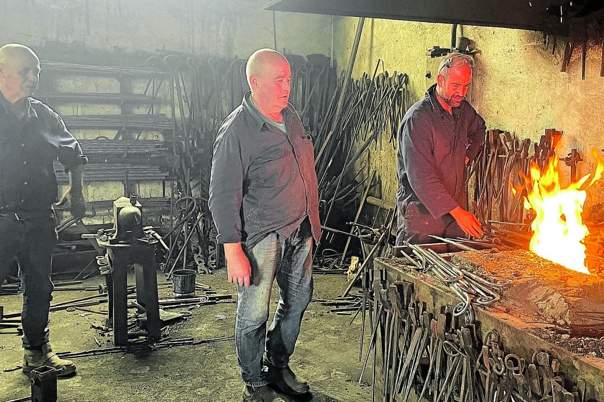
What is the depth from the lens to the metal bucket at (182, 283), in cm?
544.1
